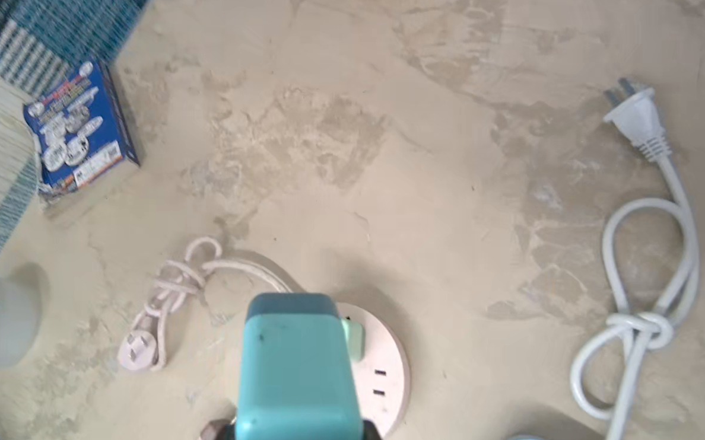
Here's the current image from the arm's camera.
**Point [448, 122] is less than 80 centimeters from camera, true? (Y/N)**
Y

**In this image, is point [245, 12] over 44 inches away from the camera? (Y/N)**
N

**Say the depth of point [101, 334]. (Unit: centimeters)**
40.1 centimeters

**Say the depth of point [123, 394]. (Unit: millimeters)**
372 millimeters

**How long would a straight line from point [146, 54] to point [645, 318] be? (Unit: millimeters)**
591 millimeters

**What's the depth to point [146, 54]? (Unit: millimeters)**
521 millimeters

